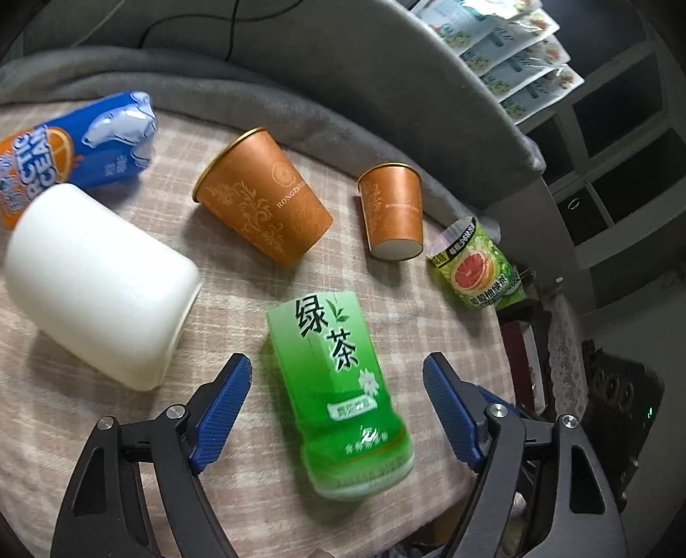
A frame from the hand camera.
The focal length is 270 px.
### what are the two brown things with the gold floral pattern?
paper cups

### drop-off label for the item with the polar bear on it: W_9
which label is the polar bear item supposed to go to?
it's supposed to go to W_9.

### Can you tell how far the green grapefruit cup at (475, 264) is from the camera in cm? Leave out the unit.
27.7

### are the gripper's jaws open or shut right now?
open

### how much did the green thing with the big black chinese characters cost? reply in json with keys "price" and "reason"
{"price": null, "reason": "can't tell the price from a photo"}

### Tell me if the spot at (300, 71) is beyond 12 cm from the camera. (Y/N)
Y

